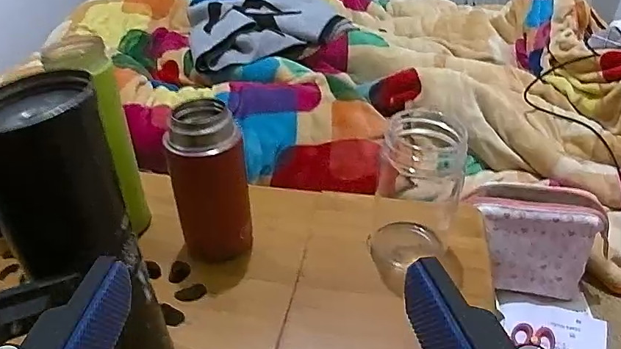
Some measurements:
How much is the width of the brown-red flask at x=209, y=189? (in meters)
The width of the brown-red flask at x=209, y=189 is 0.057 m.
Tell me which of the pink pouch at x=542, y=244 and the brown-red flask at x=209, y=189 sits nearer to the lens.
In this photo, of the pink pouch at x=542, y=244 and the brown-red flask at x=209, y=189, the one closer to the camera is the brown-red flask.
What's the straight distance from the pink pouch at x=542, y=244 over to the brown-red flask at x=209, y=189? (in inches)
The pink pouch at x=542, y=244 and the brown-red flask at x=209, y=189 sit about 16.1 in from each other.
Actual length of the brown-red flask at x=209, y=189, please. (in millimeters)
The physical length of the brown-red flask at x=209, y=189 comes to roughly 138 mm.
